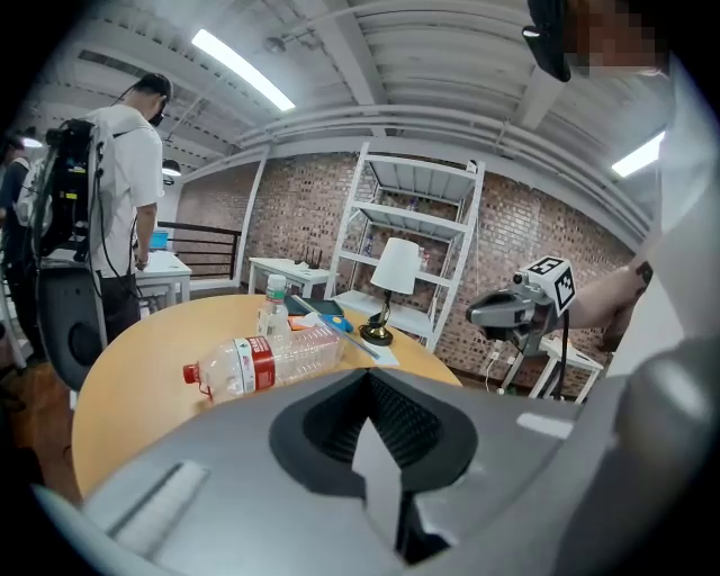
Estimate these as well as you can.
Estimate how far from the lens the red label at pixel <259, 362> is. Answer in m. 0.257 m
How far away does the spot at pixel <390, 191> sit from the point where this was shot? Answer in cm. 169.9 cm
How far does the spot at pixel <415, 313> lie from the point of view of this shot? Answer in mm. 1640 mm
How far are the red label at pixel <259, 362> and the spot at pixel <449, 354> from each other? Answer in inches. 75.5 in
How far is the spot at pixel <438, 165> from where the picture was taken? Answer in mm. 1016 mm
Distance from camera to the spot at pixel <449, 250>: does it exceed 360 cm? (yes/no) no
